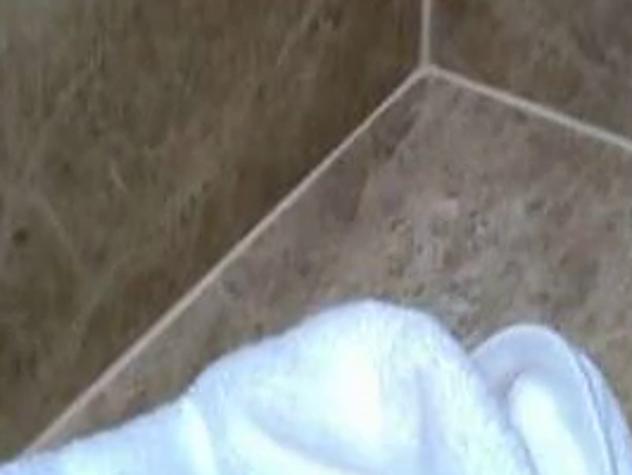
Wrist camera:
[INFO] nearer of the point at column 381, row 127 and the point at column 248, row 305: the point at column 248, row 305
[INFO] point-to-point distance the point at column 51, row 438–the point at column 67, row 191: 71mm
[INFO] nearer the camera, the point at column 51, row 438 or the point at column 535, row 157: the point at column 51, row 438
